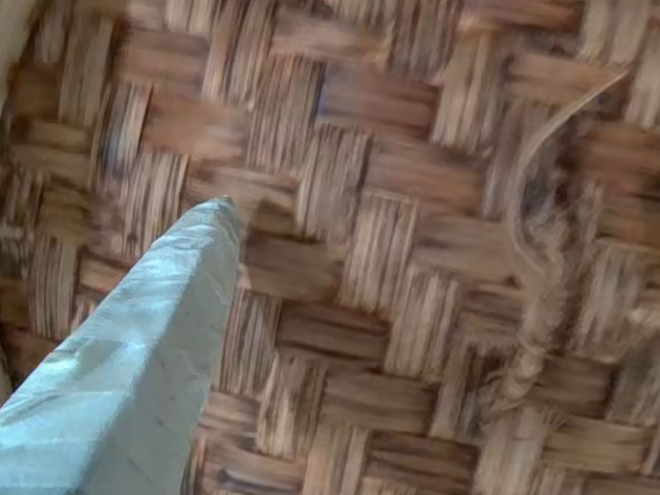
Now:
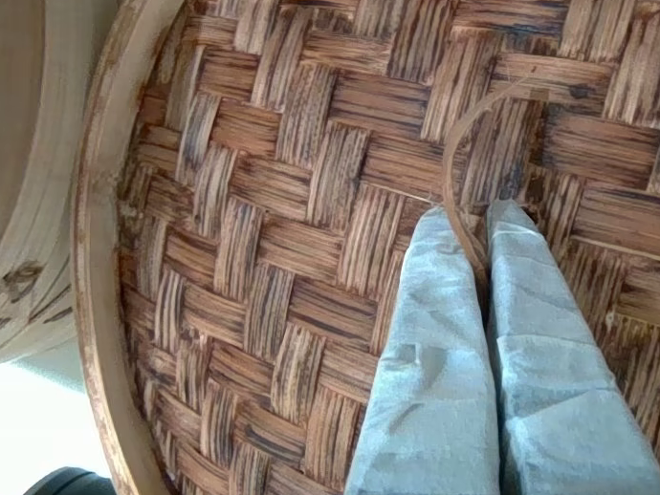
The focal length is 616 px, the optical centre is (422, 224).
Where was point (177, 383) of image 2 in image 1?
hidden
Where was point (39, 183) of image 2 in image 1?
out of view
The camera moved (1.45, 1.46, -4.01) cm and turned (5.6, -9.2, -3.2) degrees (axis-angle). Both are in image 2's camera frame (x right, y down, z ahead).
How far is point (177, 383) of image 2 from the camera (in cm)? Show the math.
Match in image 1: hidden, so can't triangulate
Depth by eye ≈ 19.2 cm
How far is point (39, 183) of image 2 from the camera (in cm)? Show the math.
Match in image 1: out of view, so can't triangulate
Depth by eye ≈ 18.1 cm
